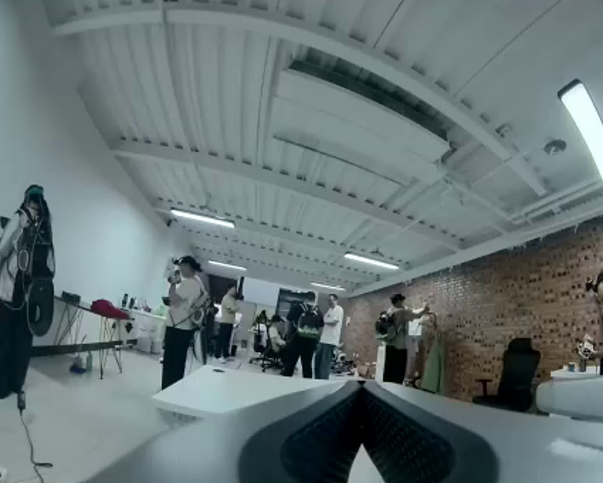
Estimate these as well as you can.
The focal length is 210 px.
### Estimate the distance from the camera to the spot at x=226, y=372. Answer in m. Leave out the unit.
0.98

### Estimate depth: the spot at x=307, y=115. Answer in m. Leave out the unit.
1.70

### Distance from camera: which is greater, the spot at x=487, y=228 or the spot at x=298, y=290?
spot at x=298, y=290

